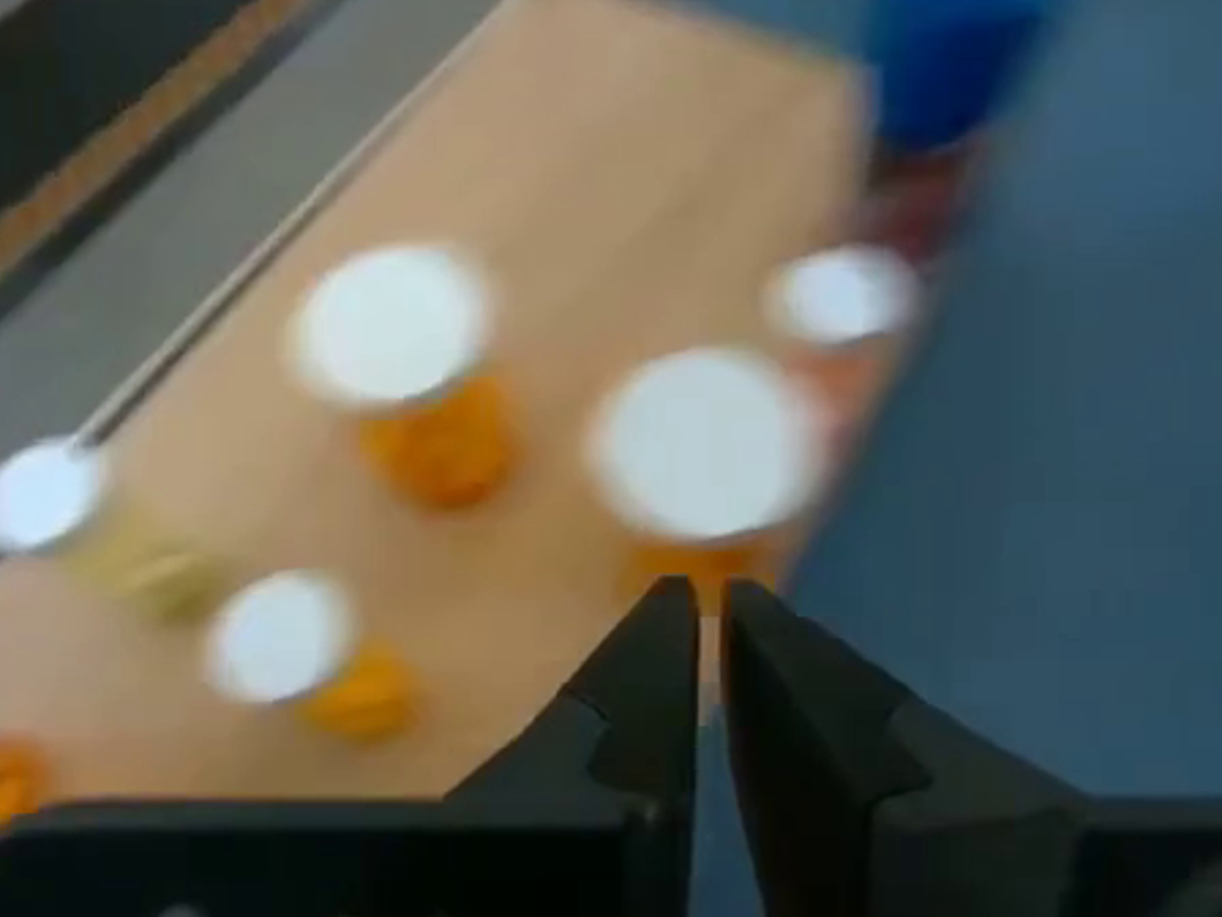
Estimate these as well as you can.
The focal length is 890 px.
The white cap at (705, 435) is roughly 4.8 cm across.
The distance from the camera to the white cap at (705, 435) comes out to 18.7 cm.
